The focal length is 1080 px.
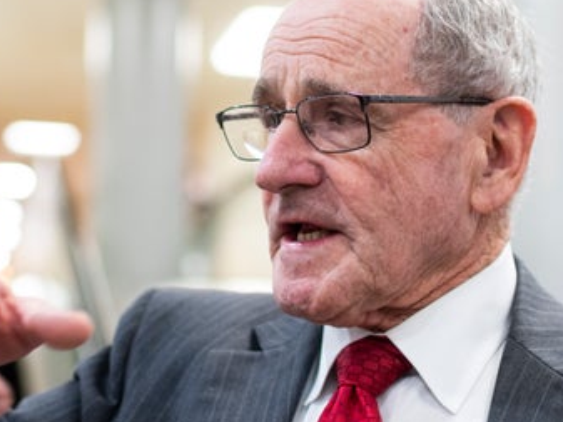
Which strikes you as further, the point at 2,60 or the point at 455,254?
the point at 2,60

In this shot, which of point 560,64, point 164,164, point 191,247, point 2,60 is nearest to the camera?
point 560,64

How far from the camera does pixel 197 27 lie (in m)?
11.4

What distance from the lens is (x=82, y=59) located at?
12.7 m

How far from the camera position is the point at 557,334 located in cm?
168

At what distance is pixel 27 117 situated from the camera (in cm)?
1606

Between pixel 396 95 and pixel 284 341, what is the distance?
45 cm

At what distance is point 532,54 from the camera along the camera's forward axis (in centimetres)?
182

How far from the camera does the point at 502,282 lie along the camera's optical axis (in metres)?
1.77

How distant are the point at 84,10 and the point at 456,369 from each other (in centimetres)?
960

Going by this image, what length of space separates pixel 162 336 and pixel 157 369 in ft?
0.24

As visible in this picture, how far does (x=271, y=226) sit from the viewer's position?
1.67 m

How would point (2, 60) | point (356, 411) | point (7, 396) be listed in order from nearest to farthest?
point (7, 396)
point (356, 411)
point (2, 60)

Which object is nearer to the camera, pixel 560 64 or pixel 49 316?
pixel 49 316

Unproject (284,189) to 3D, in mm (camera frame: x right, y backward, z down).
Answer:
(5, -1634, -33)

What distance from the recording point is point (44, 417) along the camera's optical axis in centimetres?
174

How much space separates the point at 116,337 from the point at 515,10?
0.86m

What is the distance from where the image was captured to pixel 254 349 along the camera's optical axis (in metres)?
1.80

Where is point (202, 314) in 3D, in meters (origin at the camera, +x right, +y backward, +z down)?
(-0.14, -1.86, 0.18)

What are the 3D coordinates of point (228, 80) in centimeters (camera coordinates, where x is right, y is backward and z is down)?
(-69, -1379, -166)

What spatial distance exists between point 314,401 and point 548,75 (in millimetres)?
2312

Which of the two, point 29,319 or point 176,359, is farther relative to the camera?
point 176,359

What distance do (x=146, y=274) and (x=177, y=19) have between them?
6.52ft
